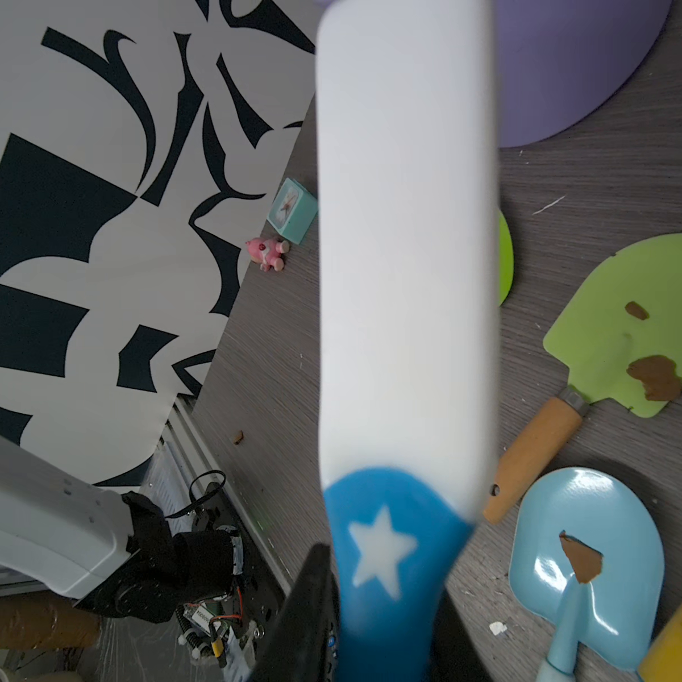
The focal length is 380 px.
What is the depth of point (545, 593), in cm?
22.0
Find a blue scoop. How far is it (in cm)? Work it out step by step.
Location: (578, 503)
Endpoints: (510, 584), (663, 558)
Size in pixels = √((663 − 510)² + (584 − 558)²) = 155 px
Actual size ≈ 8.3 cm
Distance = focal length × actual size ÷ size in pixels = 380 × 8.3 ÷ 155 = 20.3 cm
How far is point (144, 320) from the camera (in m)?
0.57
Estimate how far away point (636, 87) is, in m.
0.25
